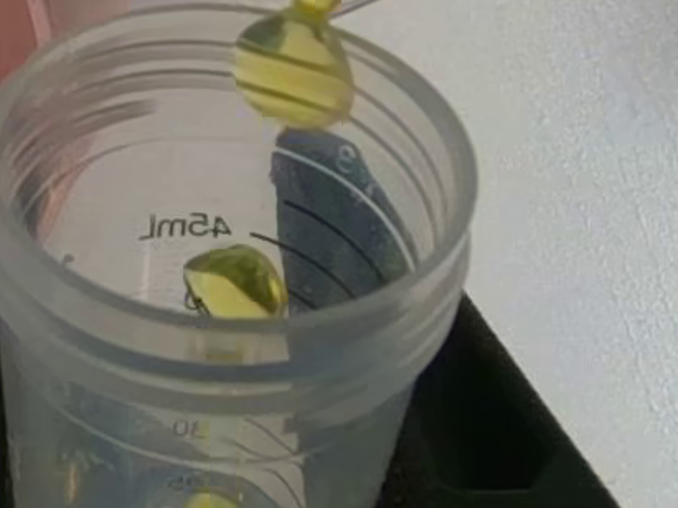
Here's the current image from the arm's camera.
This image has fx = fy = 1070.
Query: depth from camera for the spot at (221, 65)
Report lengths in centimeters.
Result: 11.2 cm from the camera.
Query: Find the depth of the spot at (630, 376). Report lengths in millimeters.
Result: Looks like 260 mm.
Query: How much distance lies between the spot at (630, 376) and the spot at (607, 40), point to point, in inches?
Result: Somewhere around 3.4 in.
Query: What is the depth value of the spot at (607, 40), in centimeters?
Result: I'd say 20.5 cm.
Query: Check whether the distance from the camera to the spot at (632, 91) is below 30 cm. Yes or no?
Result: yes
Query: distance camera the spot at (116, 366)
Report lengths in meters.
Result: About 0.077 m from the camera.
